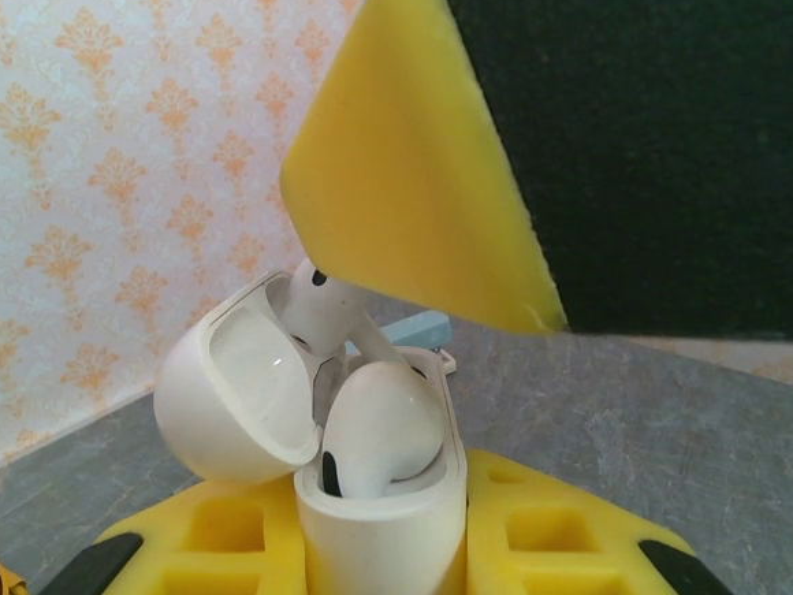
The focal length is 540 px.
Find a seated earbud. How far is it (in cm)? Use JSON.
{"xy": [383, 428], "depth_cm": 7.2}
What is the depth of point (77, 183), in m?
0.509
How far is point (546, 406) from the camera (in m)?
0.527
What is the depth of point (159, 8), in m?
0.535
